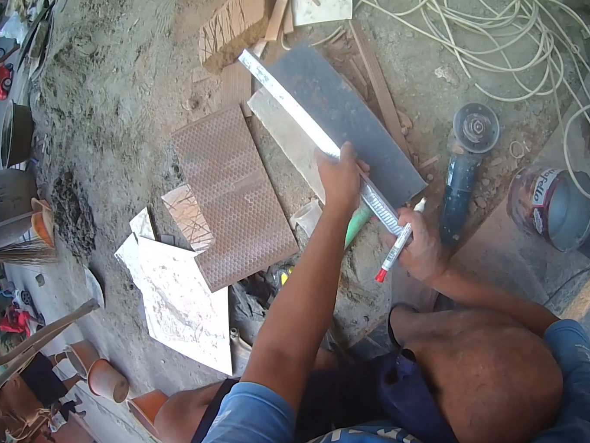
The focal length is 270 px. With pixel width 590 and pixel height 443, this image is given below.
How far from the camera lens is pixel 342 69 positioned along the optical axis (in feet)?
1.75

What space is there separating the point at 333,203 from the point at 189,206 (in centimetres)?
40.9

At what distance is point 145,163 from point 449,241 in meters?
0.91

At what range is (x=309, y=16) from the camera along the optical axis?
1.702 ft

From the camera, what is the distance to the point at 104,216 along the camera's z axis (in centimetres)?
93.6

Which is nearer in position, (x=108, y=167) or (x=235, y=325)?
(x=235, y=325)

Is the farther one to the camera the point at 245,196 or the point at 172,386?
the point at 172,386

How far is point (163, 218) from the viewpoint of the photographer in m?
0.78

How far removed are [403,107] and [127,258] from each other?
1.03m

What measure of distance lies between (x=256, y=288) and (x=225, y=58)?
1.994 ft

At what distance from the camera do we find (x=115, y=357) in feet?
4.00

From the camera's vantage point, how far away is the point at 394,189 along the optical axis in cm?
47.5

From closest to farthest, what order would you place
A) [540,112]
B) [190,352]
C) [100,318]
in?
[540,112] → [190,352] → [100,318]

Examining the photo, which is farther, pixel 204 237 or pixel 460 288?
pixel 204 237

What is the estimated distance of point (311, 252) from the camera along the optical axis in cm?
36.9

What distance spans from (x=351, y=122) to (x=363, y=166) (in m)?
0.11

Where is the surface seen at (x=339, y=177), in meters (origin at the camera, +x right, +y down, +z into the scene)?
(0.066, -0.065, 0.393)

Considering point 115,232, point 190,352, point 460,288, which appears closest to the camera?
point 460,288

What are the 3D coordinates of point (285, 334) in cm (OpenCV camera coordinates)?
(-1.5, 14.2, 31.4)

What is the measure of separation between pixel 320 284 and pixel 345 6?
63.2 cm

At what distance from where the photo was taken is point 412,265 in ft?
1.26

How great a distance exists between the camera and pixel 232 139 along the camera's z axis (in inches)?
24.17

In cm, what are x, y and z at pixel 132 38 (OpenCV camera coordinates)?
(-68.4, -72.5, 73.2)
